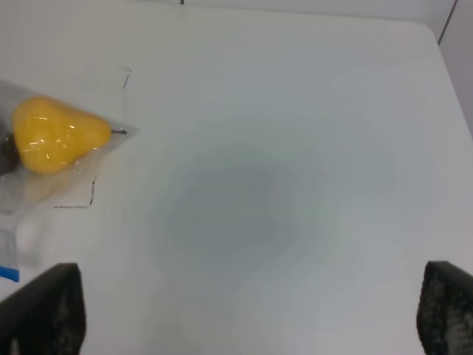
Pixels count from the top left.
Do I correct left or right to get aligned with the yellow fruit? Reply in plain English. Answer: Confirmed: left.
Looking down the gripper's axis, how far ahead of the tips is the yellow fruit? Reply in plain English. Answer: Roughly 326 millimetres ahead of the tips.
